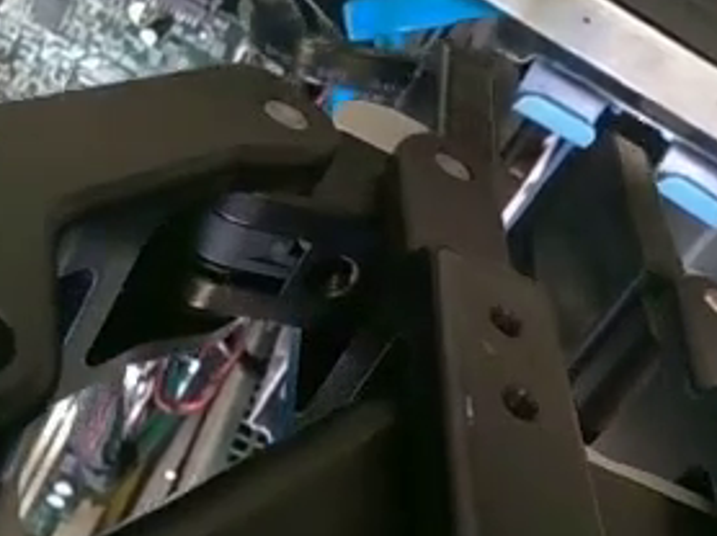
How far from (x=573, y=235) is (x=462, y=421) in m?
0.076

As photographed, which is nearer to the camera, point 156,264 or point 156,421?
point 156,264

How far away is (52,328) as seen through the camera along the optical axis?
0.252 ft

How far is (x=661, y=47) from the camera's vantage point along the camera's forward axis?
0.164 metres

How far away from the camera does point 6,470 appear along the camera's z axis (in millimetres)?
75

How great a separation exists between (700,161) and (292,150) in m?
0.104

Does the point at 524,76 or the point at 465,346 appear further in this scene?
the point at 524,76

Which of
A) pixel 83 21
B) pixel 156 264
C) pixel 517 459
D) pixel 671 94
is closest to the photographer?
pixel 517 459

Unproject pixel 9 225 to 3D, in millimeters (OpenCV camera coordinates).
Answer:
(-27, -3, 84)

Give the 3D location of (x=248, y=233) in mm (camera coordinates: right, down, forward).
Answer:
(-12, -4, 113)

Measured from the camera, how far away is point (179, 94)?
11.1 centimetres

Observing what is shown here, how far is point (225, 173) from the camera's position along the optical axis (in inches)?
4.19

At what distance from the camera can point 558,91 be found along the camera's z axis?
18.5cm

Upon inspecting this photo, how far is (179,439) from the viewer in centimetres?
35.3

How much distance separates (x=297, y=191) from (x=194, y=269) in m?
0.014

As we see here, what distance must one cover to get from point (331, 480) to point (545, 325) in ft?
0.092

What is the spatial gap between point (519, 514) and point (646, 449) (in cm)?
4.4

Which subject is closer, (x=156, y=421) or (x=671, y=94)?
(x=671, y=94)

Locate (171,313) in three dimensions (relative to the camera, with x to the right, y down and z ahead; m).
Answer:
(-0.020, 0.005, 0.115)

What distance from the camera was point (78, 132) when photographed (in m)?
0.098

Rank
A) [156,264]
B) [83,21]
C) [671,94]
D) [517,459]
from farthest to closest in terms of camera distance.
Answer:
[83,21], [671,94], [156,264], [517,459]

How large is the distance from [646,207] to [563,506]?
73mm

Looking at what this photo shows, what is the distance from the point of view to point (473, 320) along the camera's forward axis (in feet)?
0.306
